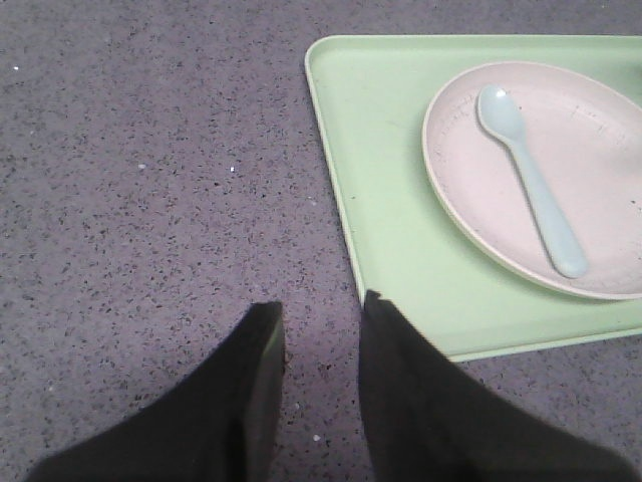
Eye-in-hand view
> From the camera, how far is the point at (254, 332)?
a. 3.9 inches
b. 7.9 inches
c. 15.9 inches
a.
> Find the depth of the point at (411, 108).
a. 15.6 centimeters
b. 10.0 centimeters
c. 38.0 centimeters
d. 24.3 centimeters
c.
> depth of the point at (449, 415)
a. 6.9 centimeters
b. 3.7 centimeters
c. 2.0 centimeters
a.
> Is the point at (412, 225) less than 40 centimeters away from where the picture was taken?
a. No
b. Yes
b.
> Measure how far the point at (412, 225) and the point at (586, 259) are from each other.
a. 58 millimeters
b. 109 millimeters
b.
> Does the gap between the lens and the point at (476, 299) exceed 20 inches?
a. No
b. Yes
a.
